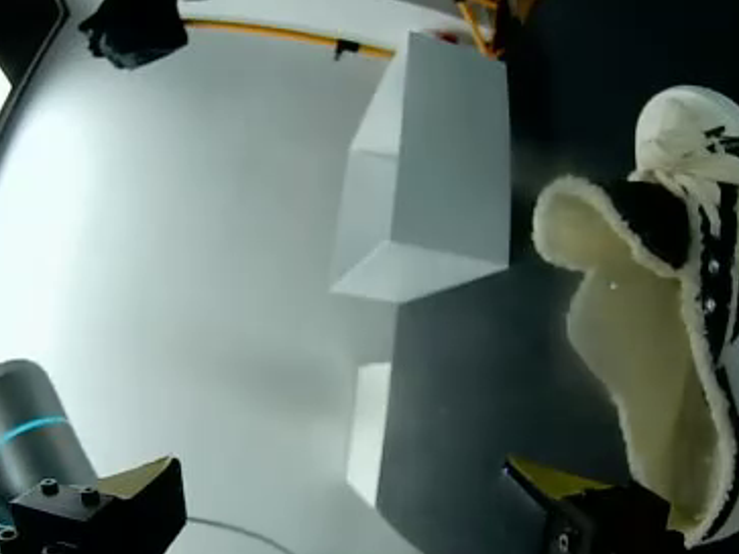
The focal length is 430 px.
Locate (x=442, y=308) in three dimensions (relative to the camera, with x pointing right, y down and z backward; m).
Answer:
(0.107, 0.045, -0.622)

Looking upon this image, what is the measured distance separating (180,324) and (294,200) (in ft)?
2.227

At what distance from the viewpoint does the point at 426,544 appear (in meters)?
0.503

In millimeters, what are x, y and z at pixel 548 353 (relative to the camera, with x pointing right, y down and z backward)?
(163, 66, -364)

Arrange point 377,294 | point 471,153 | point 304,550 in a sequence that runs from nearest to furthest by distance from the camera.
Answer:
point 471,153 < point 377,294 < point 304,550

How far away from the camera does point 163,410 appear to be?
4.797 feet

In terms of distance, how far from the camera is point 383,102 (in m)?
0.644

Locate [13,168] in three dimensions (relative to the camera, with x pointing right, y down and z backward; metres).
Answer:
(-1.639, -0.561, -1.458)

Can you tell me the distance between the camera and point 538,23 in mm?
435

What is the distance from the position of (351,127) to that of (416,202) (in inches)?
61.04

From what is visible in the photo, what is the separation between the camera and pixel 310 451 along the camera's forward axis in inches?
61.51

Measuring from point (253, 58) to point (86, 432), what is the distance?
182.8cm

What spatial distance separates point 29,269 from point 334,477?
5.124 ft

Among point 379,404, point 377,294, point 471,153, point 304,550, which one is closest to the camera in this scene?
point 471,153

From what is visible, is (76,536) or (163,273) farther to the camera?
(163,273)

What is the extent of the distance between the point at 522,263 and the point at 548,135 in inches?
5.55

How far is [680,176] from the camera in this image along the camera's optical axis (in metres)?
0.158

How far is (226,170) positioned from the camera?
170.3 centimetres

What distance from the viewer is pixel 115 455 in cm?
137.4

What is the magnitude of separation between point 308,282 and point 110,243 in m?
0.840

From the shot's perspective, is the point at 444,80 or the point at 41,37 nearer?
the point at 444,80

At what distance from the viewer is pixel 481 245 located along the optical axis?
18.08 inches

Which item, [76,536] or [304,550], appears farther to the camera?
[304,550]
